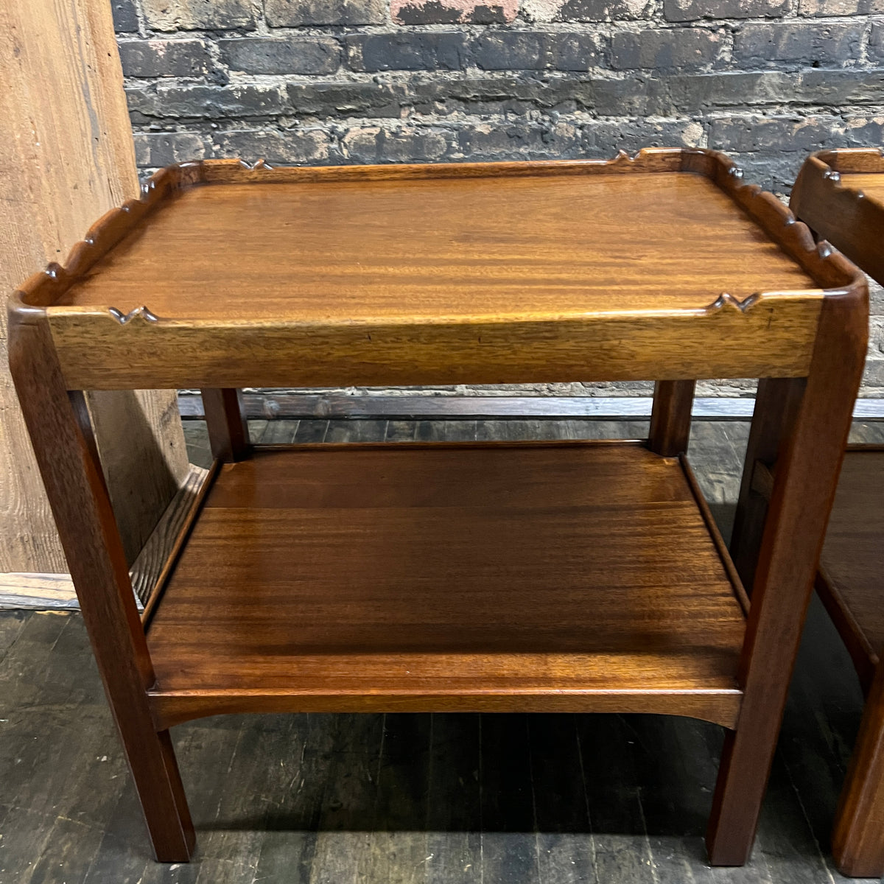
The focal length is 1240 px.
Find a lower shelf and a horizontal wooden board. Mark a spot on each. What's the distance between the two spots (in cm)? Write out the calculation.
Lower shelf: pixel (448, 584), depth ≈ 131.8 cm
Horizontal wooden board: pixel (441, 350), depth ≈ 102.8 cm
Gap in the image plane ≈ 22.7 cm
Depth gap = 131.8 − 102.8 = 29.0 cm
Straight-line distance = √(gap in the image plane² + depth gap²) = √(22.7² + 29.0²) = 36.8 cm
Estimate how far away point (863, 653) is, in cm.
122.6
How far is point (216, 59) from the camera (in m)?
1.839
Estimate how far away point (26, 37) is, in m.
1.360
